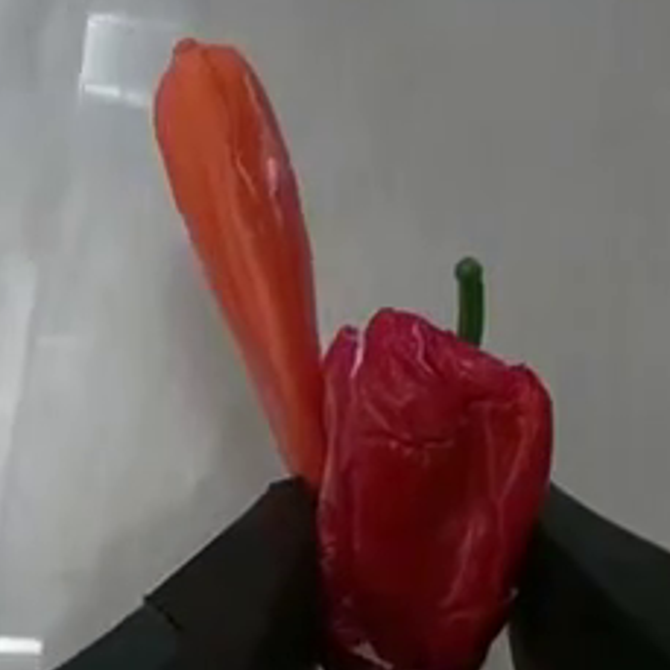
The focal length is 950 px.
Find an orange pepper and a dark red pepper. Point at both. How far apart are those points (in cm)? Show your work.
Orange pepper: at (244, 209), depth ≈ 10.3 cm
Dark red pepper: at (428, 504), depth ≈ 8.5 cm
Gap in the image plane ≈ 3.5 cm
Depth gap = 10.3 - 8.5 = 1.8 cm
Total distance = sqrt(gap in the image plane^2 + depth gap^2) = sqrt(3.5^2 + 1.8^2) = 3.9 cm
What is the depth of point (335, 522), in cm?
8.6
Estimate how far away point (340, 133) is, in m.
0.157
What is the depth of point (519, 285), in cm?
15.5
